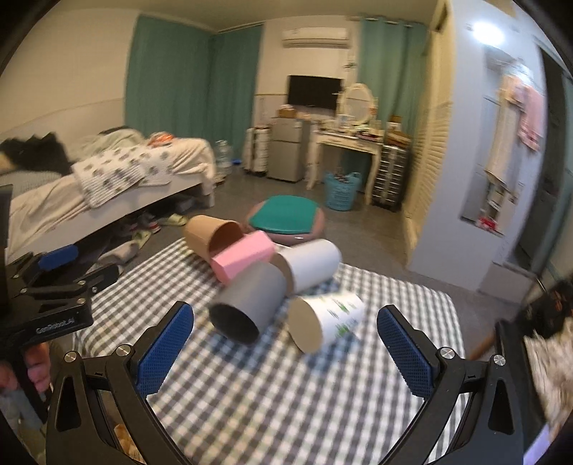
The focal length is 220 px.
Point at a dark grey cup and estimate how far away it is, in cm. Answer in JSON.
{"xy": [247, 308], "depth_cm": 22.0}
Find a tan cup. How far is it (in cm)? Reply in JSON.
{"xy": [211, 236], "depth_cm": 35.8}
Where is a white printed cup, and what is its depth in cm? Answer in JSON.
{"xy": [326, 322], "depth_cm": 21.6}
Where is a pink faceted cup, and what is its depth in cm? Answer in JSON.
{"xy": [242, 258], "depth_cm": 32.5}
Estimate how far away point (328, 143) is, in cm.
221.9
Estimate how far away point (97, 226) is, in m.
0.896
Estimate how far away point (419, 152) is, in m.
1.719
